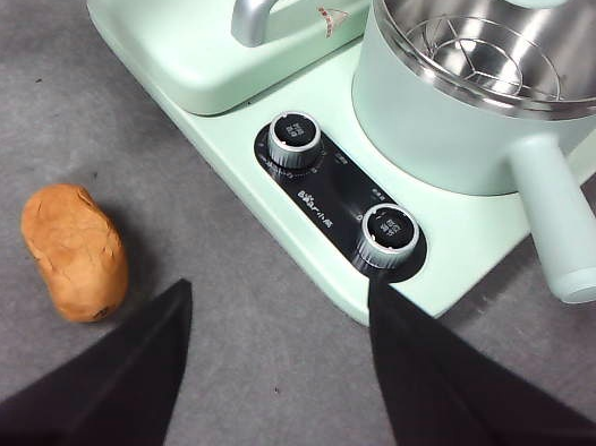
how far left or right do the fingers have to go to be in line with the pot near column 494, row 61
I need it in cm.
Right by 15.0 cm
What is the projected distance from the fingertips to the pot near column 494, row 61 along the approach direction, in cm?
About 25.8 cm
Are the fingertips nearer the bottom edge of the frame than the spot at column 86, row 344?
No
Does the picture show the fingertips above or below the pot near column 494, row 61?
Below
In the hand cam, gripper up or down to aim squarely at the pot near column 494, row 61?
Up
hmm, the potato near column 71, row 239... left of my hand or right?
Left
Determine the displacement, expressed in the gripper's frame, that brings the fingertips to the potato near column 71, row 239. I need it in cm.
Left by 12.5 cm, down by 7.7 cm and forward by 16.9 cm
